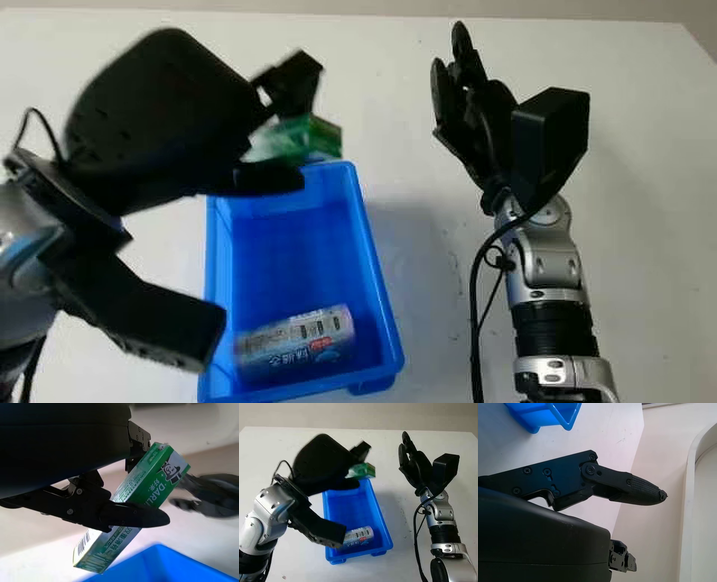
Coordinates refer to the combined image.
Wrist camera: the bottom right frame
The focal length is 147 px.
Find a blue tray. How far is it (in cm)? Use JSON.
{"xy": [545, 414], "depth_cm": 17.8}
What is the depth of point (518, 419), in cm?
19.8
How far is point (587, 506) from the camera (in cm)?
37.0
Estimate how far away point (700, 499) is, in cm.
62.7
